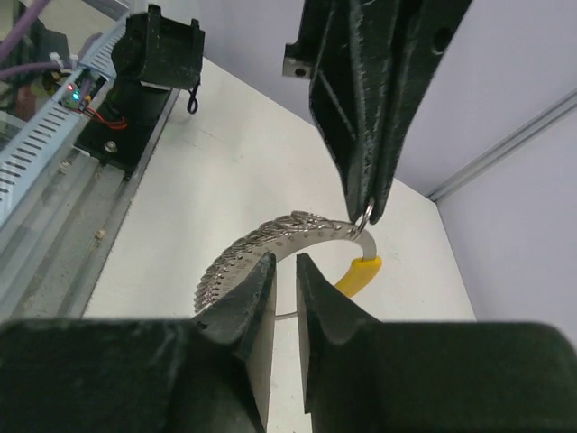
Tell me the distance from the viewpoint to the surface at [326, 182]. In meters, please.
0.671m.

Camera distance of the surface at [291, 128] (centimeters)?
70.4cm.

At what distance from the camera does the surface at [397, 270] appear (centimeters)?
64.8cm.

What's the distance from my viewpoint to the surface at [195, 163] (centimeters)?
49.4cm.

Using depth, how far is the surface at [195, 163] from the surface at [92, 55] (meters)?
0.211m.

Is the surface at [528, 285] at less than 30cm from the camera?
Nope.

